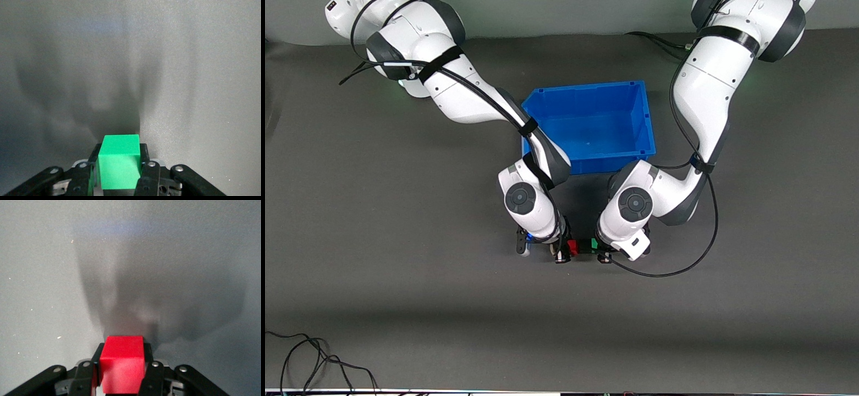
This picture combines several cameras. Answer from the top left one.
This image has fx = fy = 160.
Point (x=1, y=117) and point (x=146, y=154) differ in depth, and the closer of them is point (x=146, y=154).
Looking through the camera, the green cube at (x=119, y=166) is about 13.6 centimeters away.
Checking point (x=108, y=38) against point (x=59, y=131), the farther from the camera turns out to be point (x=59, y=131).
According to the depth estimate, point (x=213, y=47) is 15.2 centimeters from the camera.
